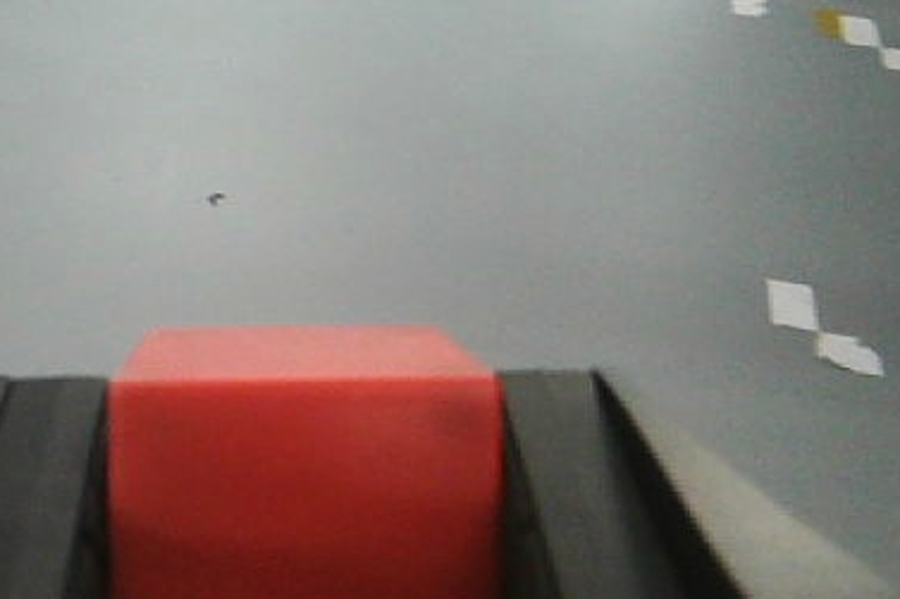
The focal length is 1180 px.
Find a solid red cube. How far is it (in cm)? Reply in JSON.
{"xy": [309, 471], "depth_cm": 10.1}
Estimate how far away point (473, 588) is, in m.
0.105
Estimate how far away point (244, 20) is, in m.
1.751
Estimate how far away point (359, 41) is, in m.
1.717
